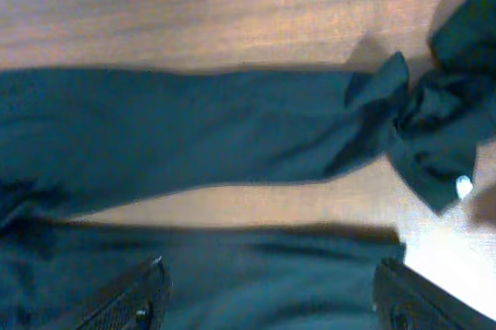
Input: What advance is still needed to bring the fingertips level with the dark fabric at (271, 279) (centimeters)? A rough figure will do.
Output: 17 cm
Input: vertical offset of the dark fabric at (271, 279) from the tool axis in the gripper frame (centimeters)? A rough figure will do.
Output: down 17 cm
